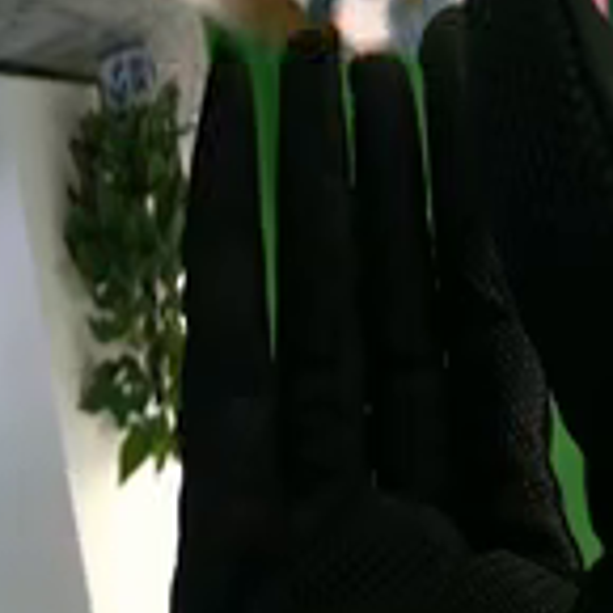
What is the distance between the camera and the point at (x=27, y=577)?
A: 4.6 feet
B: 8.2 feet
B
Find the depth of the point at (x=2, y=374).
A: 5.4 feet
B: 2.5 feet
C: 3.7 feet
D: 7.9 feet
D
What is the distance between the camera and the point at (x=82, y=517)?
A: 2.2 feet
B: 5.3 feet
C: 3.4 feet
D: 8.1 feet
D
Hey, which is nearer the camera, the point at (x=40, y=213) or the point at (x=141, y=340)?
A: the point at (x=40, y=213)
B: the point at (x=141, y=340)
A
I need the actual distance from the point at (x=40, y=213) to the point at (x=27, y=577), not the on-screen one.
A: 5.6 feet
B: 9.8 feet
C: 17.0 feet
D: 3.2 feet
D
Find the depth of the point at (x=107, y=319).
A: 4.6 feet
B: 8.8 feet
B
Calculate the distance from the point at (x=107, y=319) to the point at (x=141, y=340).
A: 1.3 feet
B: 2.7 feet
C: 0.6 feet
C
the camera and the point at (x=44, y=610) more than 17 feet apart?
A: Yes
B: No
B
